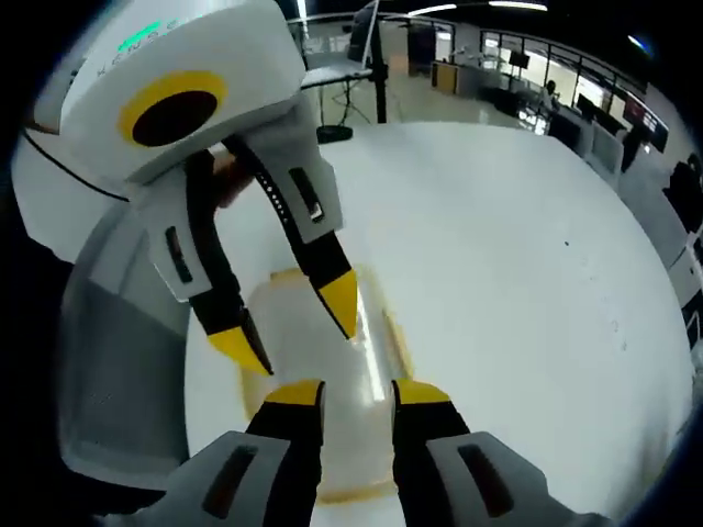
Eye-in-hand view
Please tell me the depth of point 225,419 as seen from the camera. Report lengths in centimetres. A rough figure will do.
18

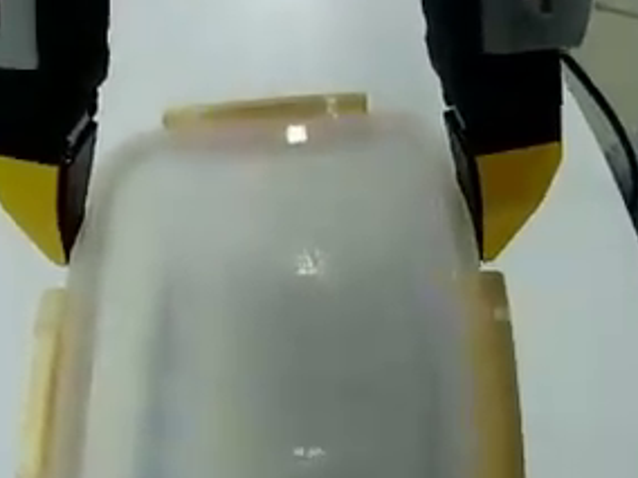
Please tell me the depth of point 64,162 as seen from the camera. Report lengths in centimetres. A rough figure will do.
9

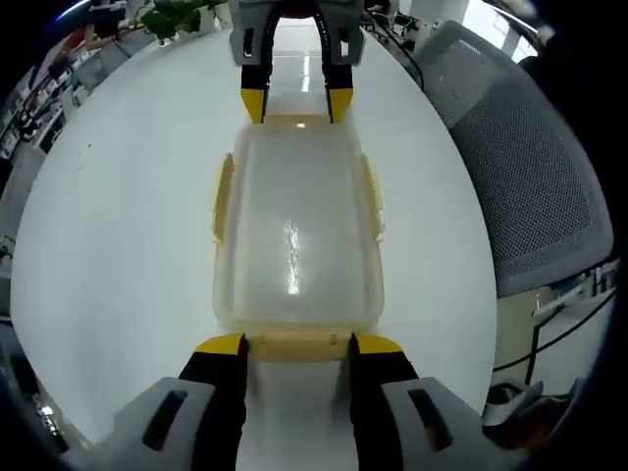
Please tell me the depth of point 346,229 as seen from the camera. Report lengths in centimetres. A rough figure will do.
14

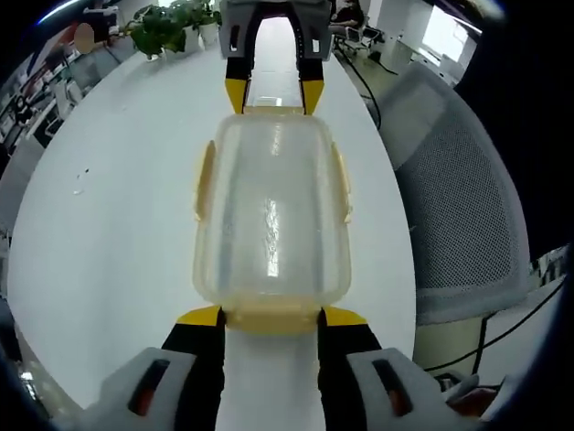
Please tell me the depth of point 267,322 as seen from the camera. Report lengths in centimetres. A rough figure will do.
10

